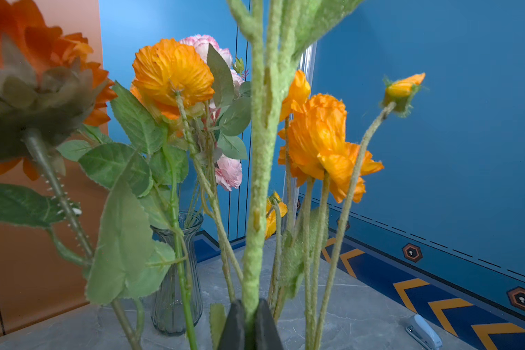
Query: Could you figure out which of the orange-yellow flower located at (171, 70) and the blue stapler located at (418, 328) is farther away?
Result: the blue stapler
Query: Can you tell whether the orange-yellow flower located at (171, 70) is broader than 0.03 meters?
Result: yes
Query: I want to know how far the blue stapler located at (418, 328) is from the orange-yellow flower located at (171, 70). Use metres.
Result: 0.634 meters
